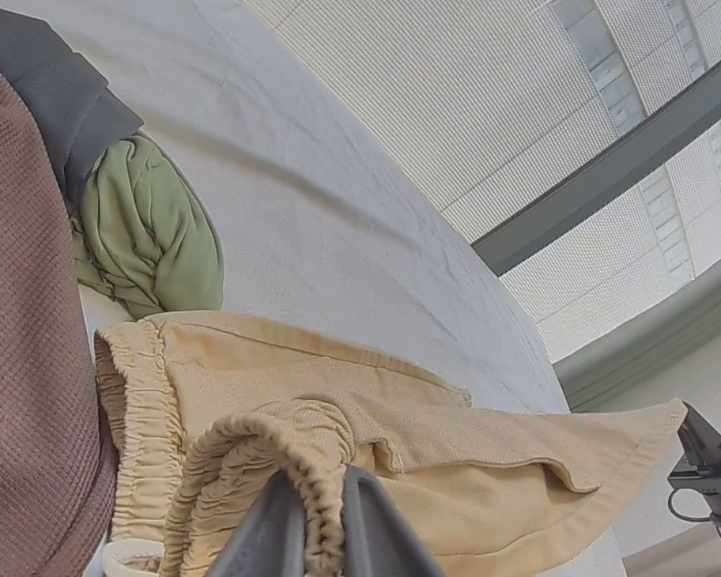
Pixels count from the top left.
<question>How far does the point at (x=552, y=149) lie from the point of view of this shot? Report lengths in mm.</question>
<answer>1362</answer>
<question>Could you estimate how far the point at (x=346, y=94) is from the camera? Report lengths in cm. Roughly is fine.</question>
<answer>116</answer>
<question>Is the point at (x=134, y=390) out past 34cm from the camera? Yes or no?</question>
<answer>No</answer>
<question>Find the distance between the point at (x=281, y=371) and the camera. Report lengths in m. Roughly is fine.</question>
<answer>0.27</answer>
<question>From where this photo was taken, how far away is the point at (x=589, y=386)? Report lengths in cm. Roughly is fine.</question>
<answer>180</answer>
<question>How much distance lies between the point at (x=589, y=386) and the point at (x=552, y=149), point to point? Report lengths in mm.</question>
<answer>1120</answer>
